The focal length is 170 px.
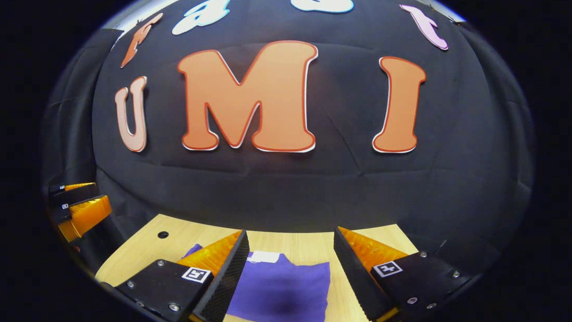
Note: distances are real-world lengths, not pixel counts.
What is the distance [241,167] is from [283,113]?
0.665 feet

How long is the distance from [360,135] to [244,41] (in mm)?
406

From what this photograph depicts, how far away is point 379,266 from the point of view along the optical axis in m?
0.07

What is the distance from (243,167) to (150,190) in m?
0.47

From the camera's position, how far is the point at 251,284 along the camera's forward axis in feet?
1.09

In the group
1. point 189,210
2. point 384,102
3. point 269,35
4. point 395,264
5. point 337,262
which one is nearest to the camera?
point 395,264

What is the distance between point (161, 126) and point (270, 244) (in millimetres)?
578

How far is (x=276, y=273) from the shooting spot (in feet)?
1.24

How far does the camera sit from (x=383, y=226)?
0.57 meters

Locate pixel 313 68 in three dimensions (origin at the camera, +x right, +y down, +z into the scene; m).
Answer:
(0.063, -0.241, 0.331)

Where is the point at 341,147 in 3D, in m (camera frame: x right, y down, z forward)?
(0.143, -0.038, 0.417)

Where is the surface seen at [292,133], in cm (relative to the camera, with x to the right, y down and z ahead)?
(1.5, -7.6, 40.3)

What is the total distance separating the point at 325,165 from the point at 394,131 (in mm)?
224

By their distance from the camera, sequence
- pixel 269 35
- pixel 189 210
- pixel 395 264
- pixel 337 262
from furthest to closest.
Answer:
pixel 189 210, pixel 337 262, pixel 269 35, pixel 395 264

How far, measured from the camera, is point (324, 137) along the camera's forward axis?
1.333ft

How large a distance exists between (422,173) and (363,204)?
25.0 cm

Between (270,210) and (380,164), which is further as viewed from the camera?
(270,210)

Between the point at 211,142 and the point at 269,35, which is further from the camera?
the point at 211,142

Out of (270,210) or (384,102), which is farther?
(270,210)

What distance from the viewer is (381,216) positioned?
0.54m

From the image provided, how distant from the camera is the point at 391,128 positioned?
1.260 ft

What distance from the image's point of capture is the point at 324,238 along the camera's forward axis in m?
0.55

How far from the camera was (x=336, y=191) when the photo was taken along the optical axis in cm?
48.4
